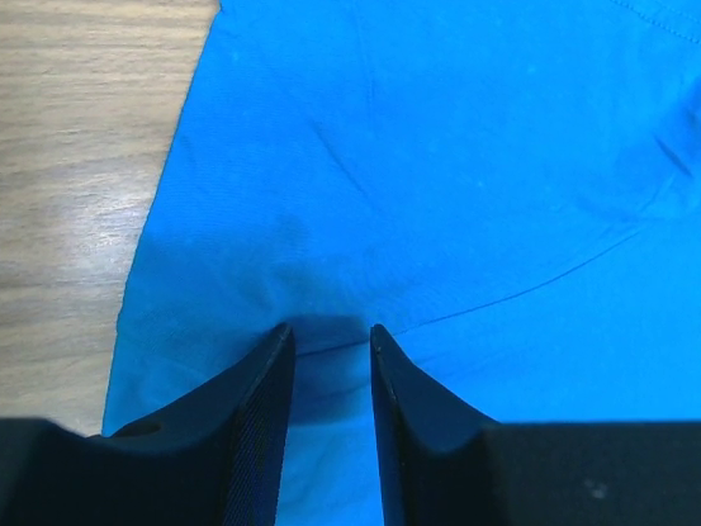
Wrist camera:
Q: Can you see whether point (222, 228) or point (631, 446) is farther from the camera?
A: point (222, 228)
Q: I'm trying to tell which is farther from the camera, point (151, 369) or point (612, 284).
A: point (612, 284)
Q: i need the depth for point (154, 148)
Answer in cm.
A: 13.3cm
